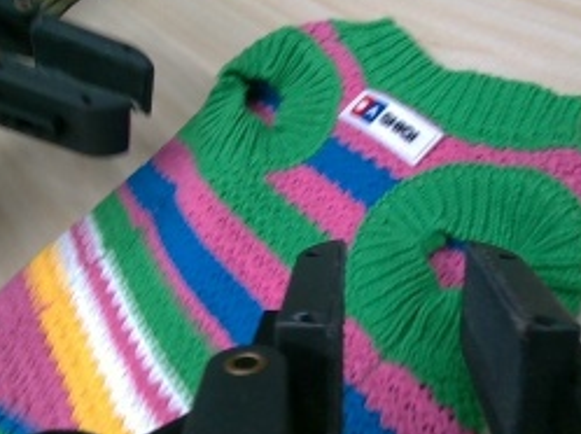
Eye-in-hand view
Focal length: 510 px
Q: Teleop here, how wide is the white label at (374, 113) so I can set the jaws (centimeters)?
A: 1.4 cm
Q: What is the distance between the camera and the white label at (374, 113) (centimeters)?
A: 16.7 cm
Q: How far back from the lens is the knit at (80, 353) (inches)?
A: 6.6 in
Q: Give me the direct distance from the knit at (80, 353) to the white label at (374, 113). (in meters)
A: 0.126 m
